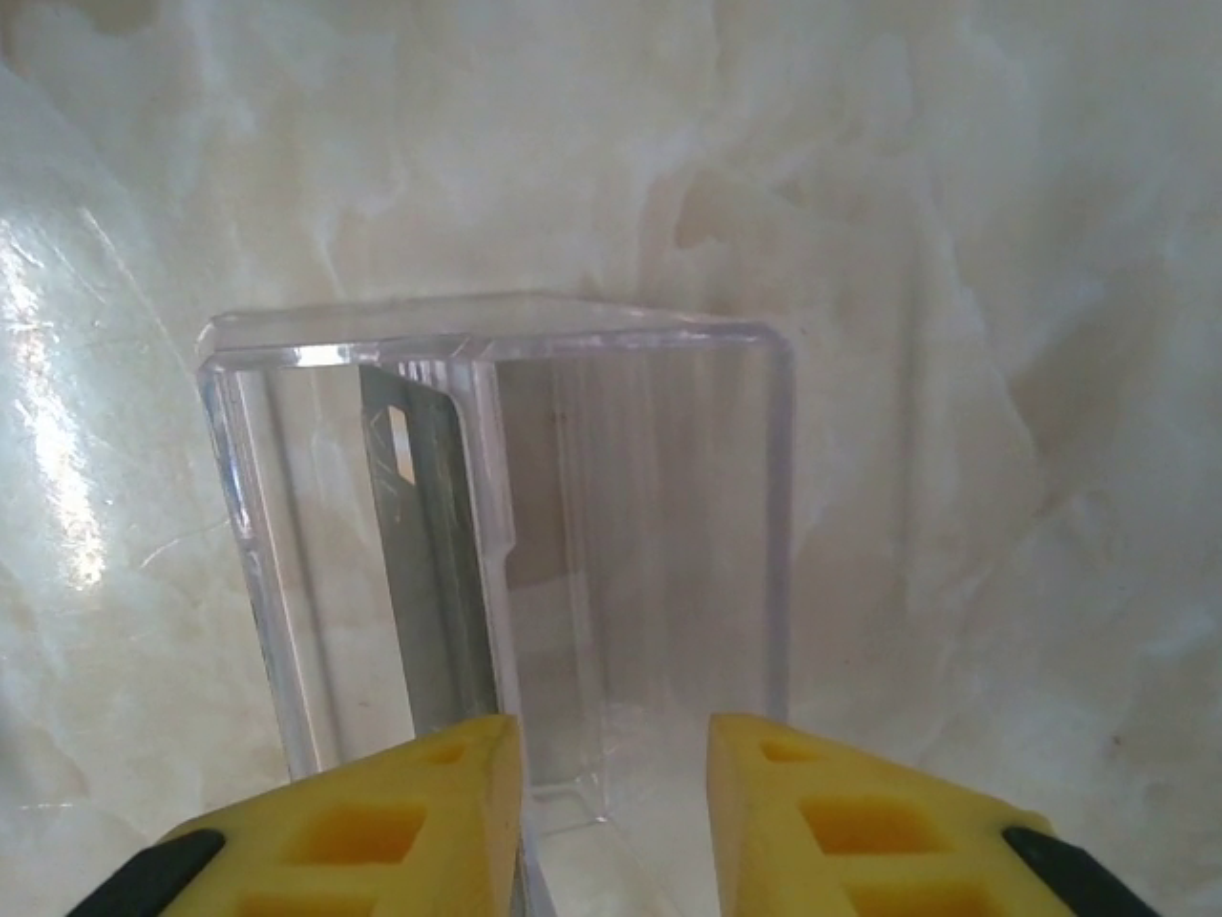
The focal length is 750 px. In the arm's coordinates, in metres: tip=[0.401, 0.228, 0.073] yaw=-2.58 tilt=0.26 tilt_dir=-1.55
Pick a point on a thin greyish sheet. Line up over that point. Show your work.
Thin greyish sheet: pixel (436, 554)
Where the gripper would land: (573, 575)
Gap right in the image: about -0.027 m
Gap up in the image: about 0.006 m
Image right, in the arm's axes = (cos(yaw), sin(yaw)) = (cos(-2.58), sin(-2.58)) = (-0.846, -0.533)
Image up, in the arm's axes = (-sin(yaw), cos(yaw)) = (0.533, -0.846)
Move = gap right * image right + gap up * image up = -0.027 * (-0.846, -0.533) + 0.006 * (0.533, -0.846) = (0.026, 0.009) m
Target = tip + move = (0.401, 0.228) + (0.026, 0.009) = (0.427, 0.237) m
Distance to move = sqrt(0.026^2 + 0.009^2) = 0.028 m
Already lined up (within 0.02 m)? 0.028 >= 0.02, so no
